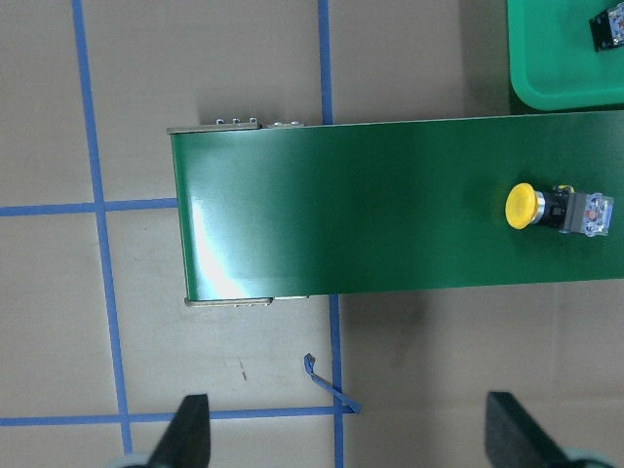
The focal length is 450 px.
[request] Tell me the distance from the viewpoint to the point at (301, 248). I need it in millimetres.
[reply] It's about 399 mm away.
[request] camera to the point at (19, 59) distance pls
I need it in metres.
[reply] Around 0.444 m.
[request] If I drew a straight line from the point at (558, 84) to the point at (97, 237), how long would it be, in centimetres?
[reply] Roughly 49.4 cm.
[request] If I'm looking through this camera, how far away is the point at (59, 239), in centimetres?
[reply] I'd say 47.2 cm.
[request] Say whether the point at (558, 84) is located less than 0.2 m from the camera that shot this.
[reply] nope
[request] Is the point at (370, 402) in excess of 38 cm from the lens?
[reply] yep
